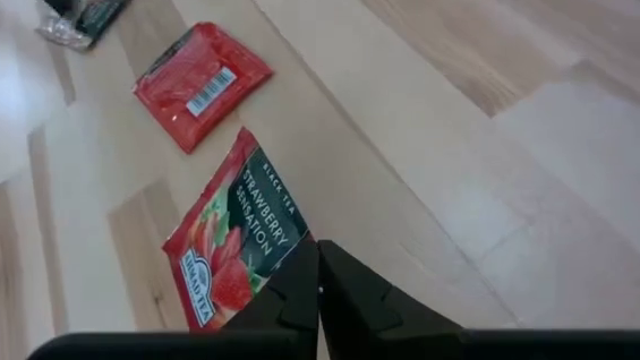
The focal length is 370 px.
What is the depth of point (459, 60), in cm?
16.4
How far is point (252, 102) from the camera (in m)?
0.20
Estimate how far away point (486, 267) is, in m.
0.13
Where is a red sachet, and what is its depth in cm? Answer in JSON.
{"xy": [207, 70], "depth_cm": 20.8}
